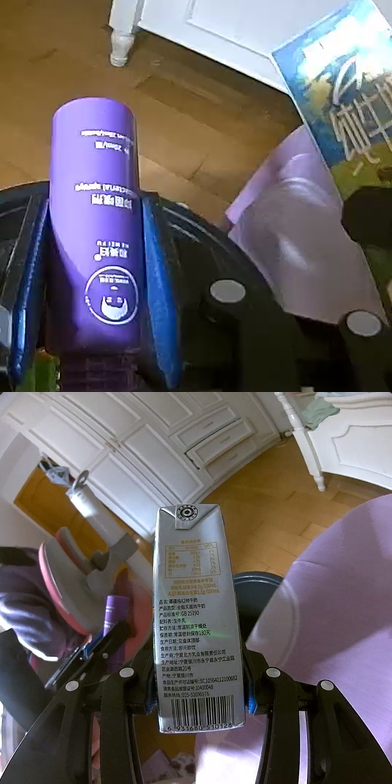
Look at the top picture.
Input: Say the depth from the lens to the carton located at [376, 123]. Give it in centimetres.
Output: 16.4 centimetres, roughly.
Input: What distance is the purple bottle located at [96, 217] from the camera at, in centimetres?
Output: 10.6 centimetres or so.
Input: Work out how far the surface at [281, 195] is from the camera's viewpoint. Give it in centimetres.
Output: Looks like 27.6 centimetres.
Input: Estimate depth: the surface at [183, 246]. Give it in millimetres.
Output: The depth is 104 millimetres.
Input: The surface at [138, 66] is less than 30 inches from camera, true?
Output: nope
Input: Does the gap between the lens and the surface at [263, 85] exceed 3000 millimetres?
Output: nope
